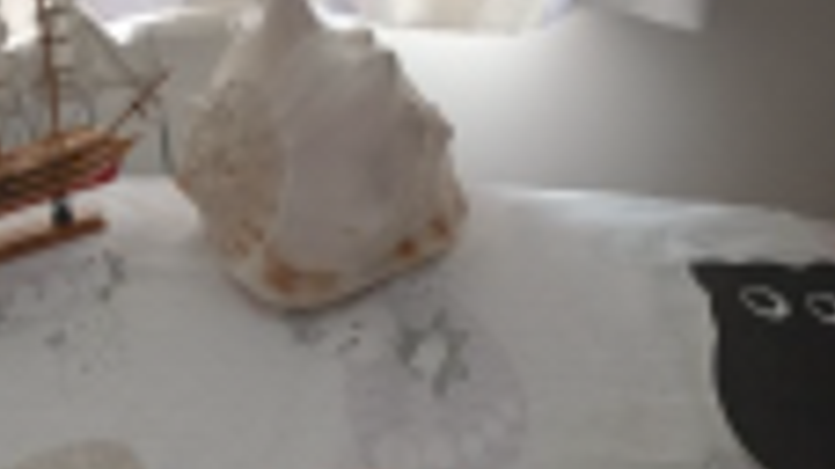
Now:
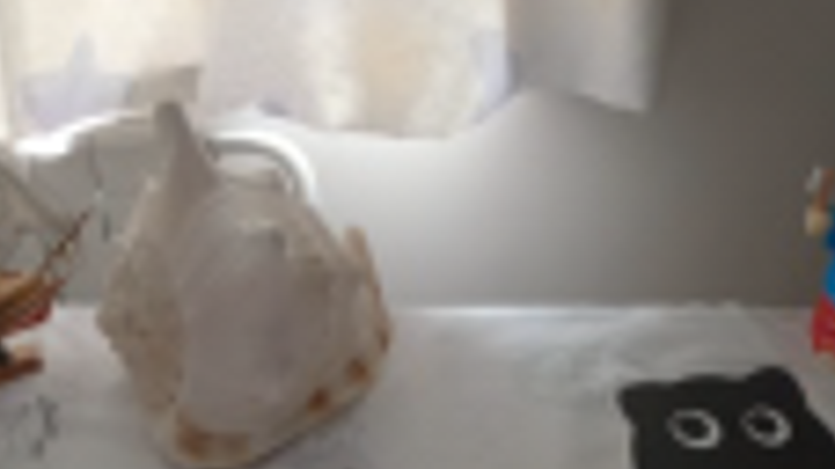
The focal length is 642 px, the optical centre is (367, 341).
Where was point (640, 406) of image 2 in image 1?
[712, 278]
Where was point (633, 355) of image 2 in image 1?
[699, 239]
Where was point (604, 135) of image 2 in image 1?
[657, 53]
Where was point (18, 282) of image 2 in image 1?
[89, 136]
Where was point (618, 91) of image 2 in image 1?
[673, 11]
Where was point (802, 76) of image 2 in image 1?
out of view
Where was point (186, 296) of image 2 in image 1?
[286, 126]
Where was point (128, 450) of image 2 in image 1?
[205, 293]
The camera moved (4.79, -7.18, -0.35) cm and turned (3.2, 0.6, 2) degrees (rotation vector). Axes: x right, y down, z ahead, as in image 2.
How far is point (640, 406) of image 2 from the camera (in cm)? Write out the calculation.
Match in image 1: (712, 278)
Lens distortion: too large to triangulate
Depth ≈ 39.9 cm
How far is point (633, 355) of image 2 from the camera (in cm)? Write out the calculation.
Match in image 1: (699, 239)
Lens distortion: too large to triangulate
Depth ≈ 44.6 cm
